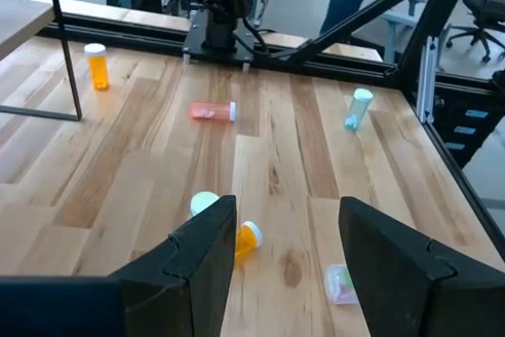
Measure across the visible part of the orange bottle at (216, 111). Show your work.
Physical size ≈ 6.5 cm
Edges: (190, 111), (235, 111)
Size in pixels = 235 - 190 = 45 px
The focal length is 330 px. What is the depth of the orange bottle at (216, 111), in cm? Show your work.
Distance from the camera = focal length · physical size / size in pixels = 330 · 6.5 / 45 = 47.7 cm
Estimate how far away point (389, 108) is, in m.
0.599
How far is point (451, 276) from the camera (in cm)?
5.9
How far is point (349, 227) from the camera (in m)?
0.096
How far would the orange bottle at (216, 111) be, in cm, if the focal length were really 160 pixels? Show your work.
Distance from the camera = focal length · physical size / size in pixels = 160 · 6.5 / 45 = 23.1 cm
